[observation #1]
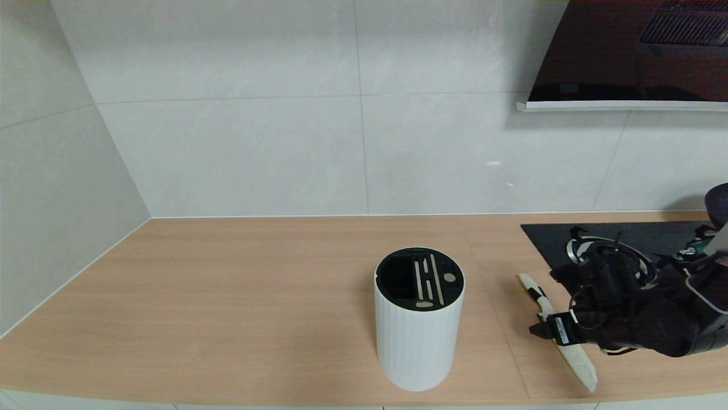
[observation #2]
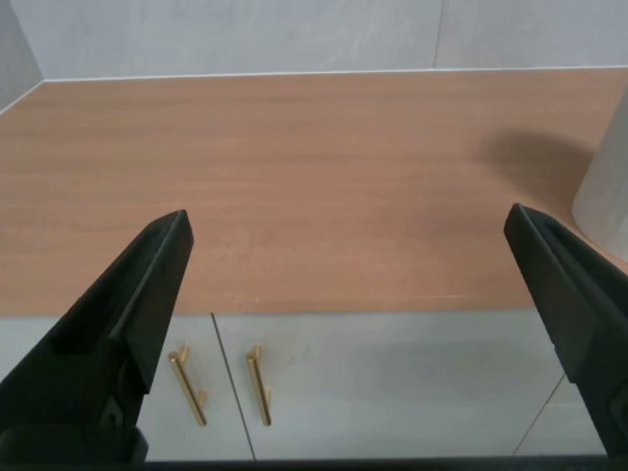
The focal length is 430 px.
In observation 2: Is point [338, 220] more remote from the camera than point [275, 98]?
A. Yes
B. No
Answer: B
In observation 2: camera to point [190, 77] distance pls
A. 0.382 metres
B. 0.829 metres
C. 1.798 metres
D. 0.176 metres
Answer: B
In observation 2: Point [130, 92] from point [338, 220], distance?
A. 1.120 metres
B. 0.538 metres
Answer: B
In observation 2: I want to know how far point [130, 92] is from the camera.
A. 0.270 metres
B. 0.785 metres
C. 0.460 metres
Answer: B
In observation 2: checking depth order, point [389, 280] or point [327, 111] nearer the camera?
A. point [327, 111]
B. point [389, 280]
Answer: B
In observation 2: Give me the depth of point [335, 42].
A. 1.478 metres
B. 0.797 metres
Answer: B
